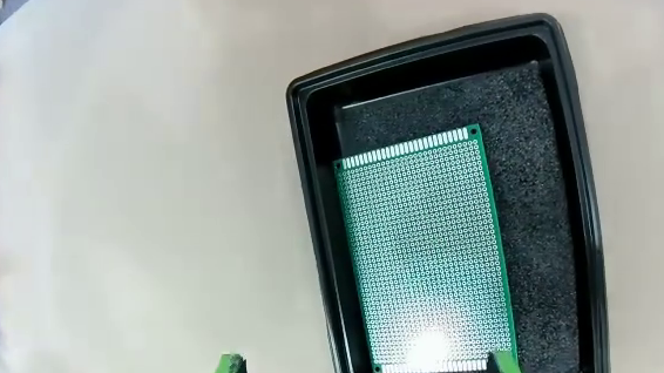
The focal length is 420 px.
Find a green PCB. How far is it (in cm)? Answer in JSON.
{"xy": [432, 253], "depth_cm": 21.0}
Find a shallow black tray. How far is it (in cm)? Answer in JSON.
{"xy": [310, 108], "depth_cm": 21.1}
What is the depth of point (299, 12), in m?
0.230
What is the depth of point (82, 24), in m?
0.326
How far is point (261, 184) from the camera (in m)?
0.255
